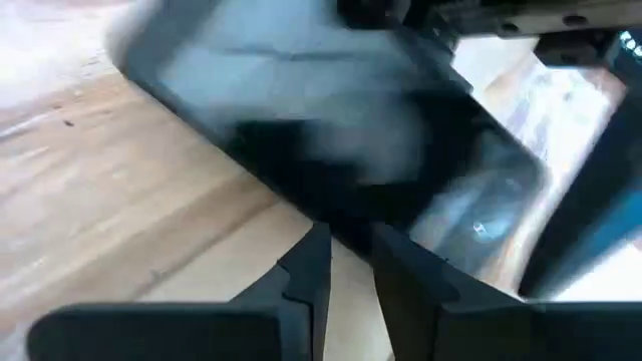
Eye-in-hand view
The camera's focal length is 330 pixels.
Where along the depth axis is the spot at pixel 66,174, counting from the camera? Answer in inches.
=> Depth: 4.3 in.
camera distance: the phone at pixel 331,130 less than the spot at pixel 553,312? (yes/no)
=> no
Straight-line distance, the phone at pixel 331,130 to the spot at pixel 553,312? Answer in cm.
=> I get 9.7 cm.
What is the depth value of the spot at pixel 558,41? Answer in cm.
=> Roughly 11.6 cm from the viewpoint.
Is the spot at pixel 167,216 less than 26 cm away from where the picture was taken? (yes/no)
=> yes
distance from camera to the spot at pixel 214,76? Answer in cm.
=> It's 11.8 cm away.
